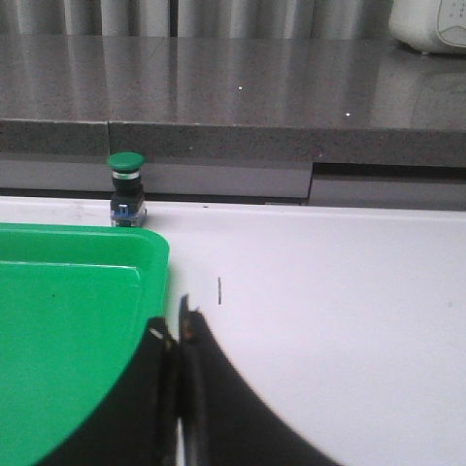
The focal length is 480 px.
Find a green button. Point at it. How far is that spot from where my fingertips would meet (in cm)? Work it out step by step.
Where the fingertips would meet: at (180, 352), depth: about 11.7 cm
Green button: at (125, 187), depth: about 47.8 cm
Forward = object depth - fingertip depth = 47.8 - 11.7 = 36.1 cm
Right of the fingertips: about -4.5 cm
Down from the fingertips: about -6.6 cm
Straight-line distance = sqrt(forward^2 + right^2 + down^2) = sqrt(36.1^2 + (-4.5)^2 + (-6.6)^2) = 37.0 cm
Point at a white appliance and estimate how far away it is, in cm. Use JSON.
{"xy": [437, 25], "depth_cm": 82.1}
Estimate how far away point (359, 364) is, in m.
0.338
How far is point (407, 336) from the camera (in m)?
0.363
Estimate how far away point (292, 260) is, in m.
0.455
